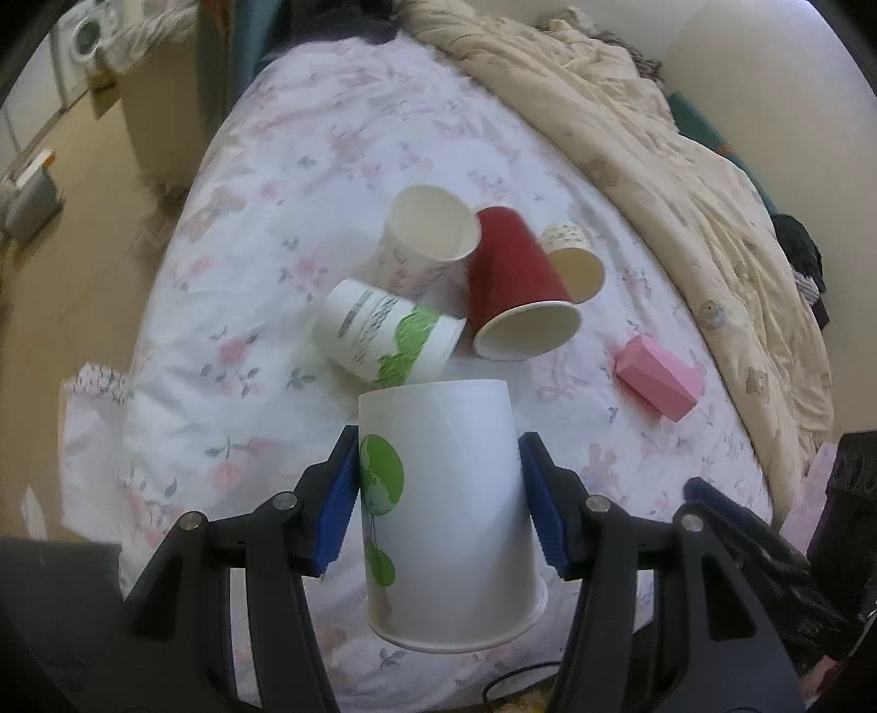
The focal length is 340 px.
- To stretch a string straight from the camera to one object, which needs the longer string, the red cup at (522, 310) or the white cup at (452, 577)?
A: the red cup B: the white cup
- A: the red cup
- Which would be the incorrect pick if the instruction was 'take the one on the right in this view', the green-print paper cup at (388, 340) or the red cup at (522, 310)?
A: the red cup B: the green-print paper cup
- B: the green-print paper cup
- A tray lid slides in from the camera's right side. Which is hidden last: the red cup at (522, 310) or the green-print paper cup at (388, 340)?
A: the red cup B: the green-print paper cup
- B: the green-print paper cup
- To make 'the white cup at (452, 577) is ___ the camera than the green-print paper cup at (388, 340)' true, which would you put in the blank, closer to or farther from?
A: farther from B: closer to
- B: closer to
